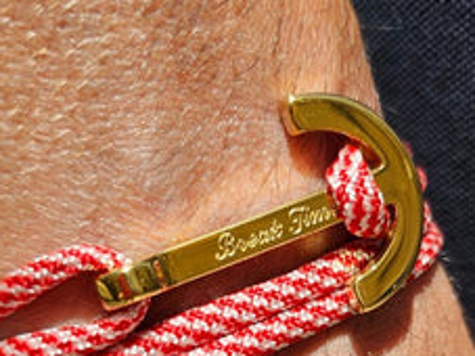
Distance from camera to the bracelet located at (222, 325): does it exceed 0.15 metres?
Yes
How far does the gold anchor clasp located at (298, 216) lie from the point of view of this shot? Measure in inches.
The camera is 8.5 inches from the gold anchor clasp located at (298, 216).
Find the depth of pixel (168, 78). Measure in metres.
Its depth is about 0.212 metres.
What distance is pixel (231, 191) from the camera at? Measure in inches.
Estimated at 8.5 inches.
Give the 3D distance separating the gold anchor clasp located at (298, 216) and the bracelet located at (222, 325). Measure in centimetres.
I'd say 1.7 centimetres.
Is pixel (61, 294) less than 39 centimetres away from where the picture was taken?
Yes
